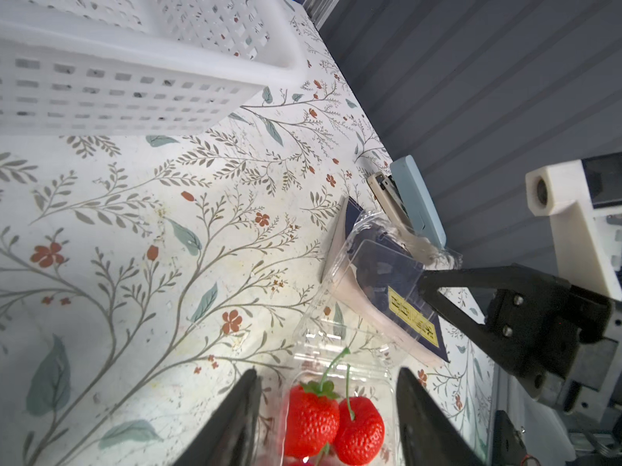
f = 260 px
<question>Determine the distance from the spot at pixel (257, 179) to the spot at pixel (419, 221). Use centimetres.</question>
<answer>23.7 centimetres</answer>
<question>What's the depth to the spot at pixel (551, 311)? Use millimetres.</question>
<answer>147 millimetres</answer>
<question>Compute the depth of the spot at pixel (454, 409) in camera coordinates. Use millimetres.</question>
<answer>315 millimetres</answer>
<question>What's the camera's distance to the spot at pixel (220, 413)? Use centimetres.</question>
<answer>7.3 centimetres</answer>
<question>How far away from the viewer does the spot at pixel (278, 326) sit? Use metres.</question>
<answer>0.214 metres</answer>
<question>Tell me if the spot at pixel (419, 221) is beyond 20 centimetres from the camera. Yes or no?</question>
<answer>Yes</answer>
